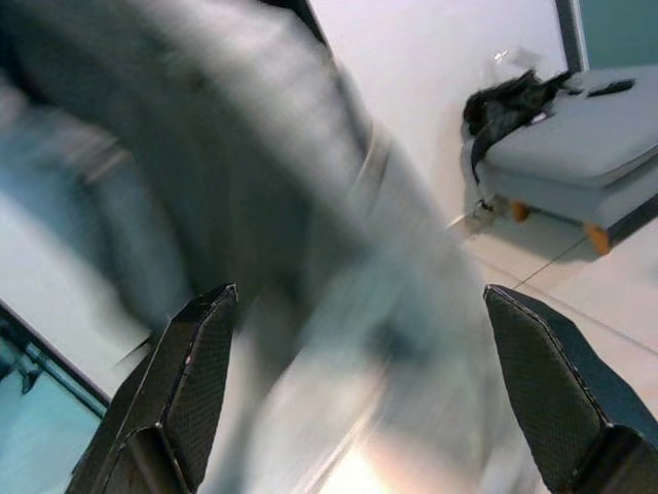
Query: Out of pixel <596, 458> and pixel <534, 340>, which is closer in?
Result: Pixel <596, 458>, by the look of it.
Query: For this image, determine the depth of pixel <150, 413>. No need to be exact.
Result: Pixel <150, 413> sits about 3 inches away.
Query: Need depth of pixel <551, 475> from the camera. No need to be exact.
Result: Somewhere near 3 inches.
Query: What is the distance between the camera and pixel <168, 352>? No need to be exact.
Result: The camera is 3 inches from pixel <168, 352>.
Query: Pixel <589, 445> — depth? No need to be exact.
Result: Roughly 3 inches from the viewpoint.
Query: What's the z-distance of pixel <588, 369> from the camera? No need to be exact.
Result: I'd estimate 3 inches.
